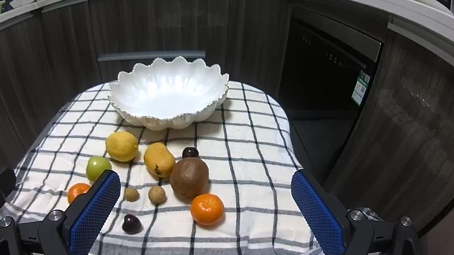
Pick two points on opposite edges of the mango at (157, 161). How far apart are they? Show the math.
Actual span ≈ 4.8 cm
Edges: (147, 170), (170, 152)
Span in the image = √((170 − 147)² + (170 − 152)²) = 29 px
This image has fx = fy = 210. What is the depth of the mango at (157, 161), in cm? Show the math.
Depth = focal length × actual span / span in the image = 210 × 4.8 / 29 = 34.8 cm
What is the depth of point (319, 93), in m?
0.65
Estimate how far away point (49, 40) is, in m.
0.91
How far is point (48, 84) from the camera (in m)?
1.02
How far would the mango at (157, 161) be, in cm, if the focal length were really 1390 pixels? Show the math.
Depth = focal length × actual span / span in the image = 1390 × 4.8 / 29 = 230.1 cm
